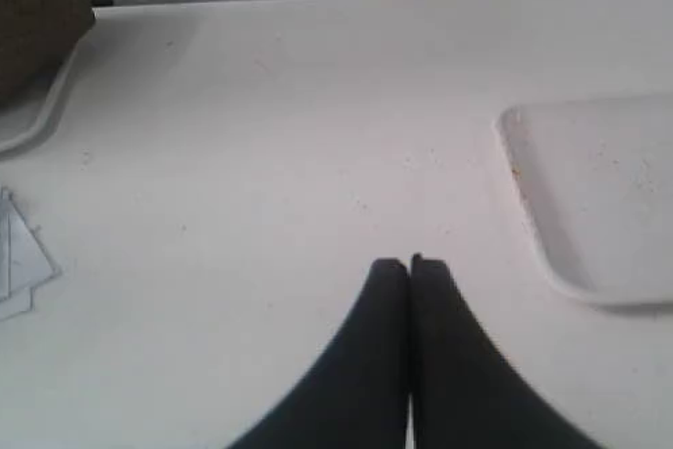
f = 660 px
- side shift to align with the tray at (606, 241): 4.5 in right
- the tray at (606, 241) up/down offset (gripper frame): 4.7 in down
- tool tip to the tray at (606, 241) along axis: 9.0 in
